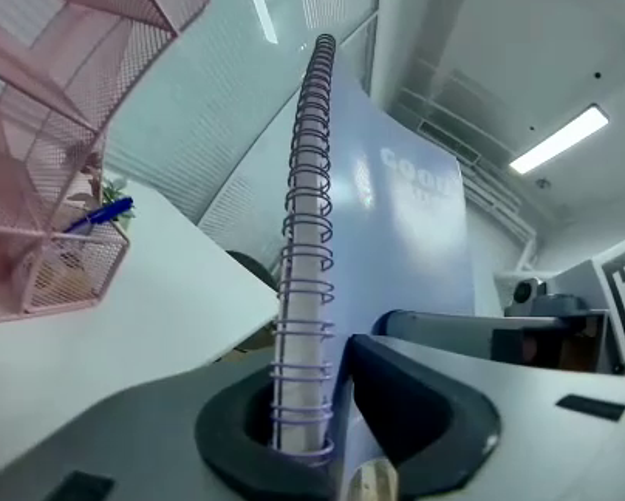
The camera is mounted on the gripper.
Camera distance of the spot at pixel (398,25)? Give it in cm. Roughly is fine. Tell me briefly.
In camera coordinates, the spot at pixel (398,25) has a depth of 126 centimetres.
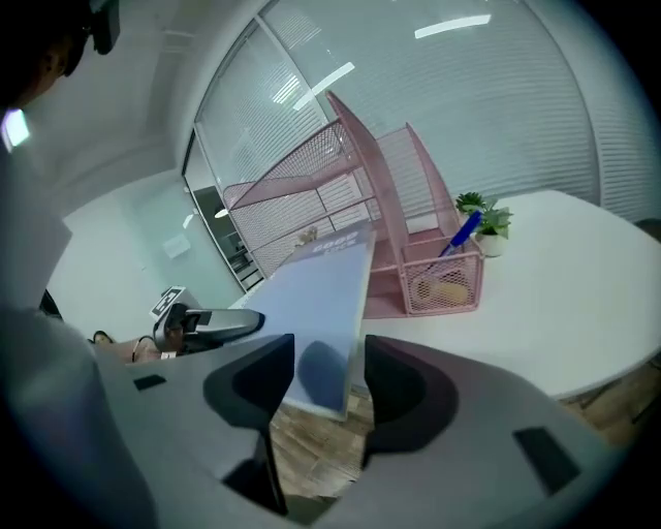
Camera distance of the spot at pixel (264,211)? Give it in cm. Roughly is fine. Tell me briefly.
In camera coordinates, the spot at pixel (264,211) has a depth of 99 centimetres.
